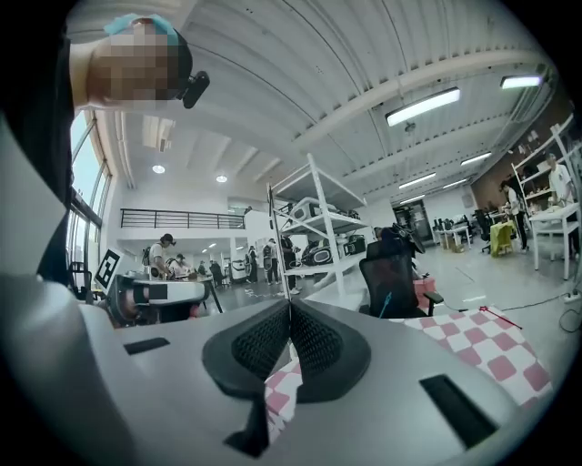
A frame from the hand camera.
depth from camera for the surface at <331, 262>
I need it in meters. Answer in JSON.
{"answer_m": 1.26}
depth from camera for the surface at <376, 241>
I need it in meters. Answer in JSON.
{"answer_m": 1.24}
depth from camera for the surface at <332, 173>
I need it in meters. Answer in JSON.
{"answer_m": 3.19}
